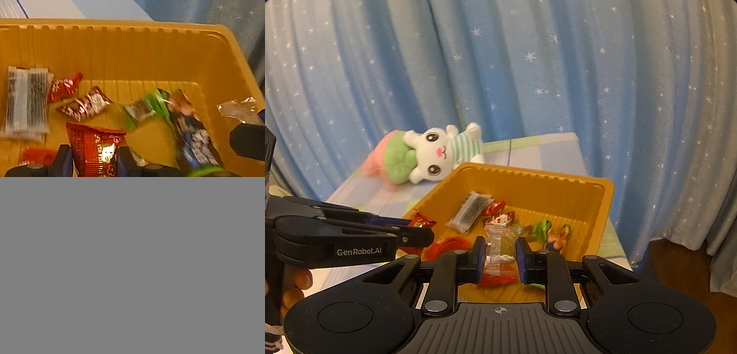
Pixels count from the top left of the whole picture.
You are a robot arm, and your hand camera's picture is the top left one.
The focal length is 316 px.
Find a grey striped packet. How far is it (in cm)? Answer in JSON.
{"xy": [25, 109], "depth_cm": 29.4}
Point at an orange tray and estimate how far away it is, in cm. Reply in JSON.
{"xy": [104, 33], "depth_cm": 32.5}
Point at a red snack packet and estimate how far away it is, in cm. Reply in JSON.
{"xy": [98, 168], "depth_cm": 14.5}
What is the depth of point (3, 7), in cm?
45.2
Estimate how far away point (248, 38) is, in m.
1.15
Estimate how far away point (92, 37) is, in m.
0.33
